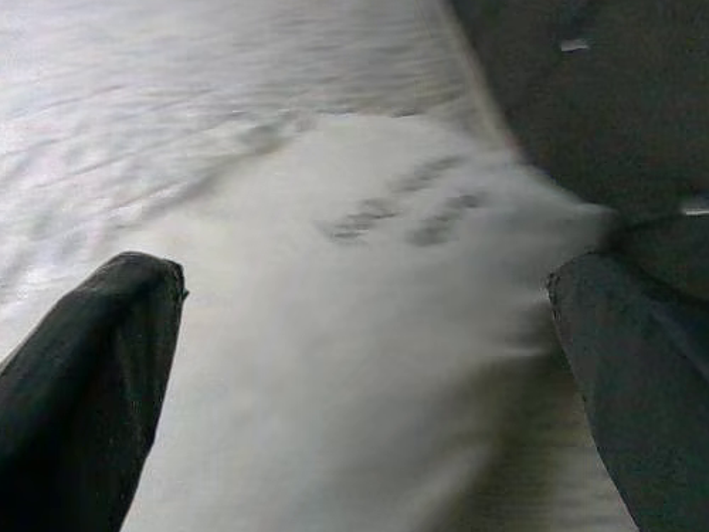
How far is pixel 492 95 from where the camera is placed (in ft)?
2.86

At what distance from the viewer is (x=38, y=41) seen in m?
0.98

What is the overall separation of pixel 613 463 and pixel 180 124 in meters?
0.81

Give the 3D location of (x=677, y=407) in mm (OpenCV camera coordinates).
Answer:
(39, 17, 72)

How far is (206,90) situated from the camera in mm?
883

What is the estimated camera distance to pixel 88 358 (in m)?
0.06

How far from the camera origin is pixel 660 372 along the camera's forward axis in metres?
0.07

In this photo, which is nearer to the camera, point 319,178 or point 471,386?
point 471,386

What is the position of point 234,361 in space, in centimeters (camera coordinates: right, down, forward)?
(-6.6, 5.3, 31.9)

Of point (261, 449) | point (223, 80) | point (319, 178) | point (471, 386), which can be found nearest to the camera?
point (261, 449)

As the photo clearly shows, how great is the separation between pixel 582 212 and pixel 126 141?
584 mm

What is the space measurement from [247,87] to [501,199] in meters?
0.57

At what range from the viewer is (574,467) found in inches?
18.30

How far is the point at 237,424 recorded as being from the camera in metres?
0.30

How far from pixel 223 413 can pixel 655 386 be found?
0.25 m

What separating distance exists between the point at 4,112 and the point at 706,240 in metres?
0.87

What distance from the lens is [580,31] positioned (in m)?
0.60

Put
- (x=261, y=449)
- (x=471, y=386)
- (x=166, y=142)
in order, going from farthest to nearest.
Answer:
1. (x=166, y=142)
2. (x=471, y=386)
3. (x=261, y=449)

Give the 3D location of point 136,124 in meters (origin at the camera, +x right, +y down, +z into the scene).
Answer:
(-0.311, -0.203, 0.802)

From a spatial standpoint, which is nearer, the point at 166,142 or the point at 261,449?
the point at 261,449

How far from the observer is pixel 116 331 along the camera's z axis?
0.07 m

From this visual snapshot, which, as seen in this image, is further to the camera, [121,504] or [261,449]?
[261,449]

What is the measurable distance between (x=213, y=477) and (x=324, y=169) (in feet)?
0.85
